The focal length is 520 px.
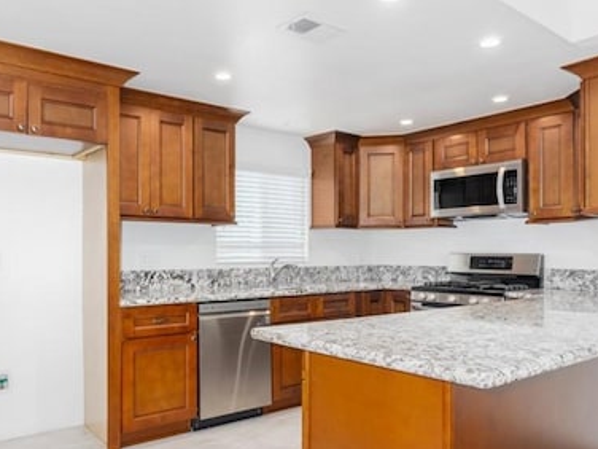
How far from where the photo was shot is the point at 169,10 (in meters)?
2.47

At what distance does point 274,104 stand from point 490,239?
7.64 feet

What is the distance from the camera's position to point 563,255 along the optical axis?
4.45 m

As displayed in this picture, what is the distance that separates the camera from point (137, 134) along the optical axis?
11.7 ft

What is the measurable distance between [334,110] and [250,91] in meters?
0.84

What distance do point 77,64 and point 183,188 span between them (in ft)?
3.80

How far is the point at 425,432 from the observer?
1.62m

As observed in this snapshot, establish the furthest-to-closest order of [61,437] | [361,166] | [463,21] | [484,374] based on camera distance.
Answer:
[361,166]
[61,437]
[463,21]
[484,374]

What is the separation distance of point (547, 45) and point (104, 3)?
2311 mm

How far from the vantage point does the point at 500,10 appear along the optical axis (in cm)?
263

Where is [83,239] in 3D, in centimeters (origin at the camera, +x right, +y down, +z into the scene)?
(-154, 11, 356)

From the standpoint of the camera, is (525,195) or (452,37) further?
(525,195)

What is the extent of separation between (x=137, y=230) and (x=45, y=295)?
840mm

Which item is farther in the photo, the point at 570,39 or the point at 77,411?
the point at 77,411

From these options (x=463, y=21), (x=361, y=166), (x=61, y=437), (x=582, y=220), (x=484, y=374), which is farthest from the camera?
(x=361, y=166)

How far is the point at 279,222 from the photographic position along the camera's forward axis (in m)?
4.94

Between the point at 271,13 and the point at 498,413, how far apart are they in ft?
6.47

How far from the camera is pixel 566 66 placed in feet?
10.9

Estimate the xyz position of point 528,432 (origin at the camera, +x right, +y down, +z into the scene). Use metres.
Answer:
(0.81, 0.75, 1.93)

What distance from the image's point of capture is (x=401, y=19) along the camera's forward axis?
2.68 m

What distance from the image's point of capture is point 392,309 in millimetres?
4879

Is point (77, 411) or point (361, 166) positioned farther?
point (361, 166)

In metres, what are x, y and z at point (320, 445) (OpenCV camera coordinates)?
(0.08, 0.85, 1.98)
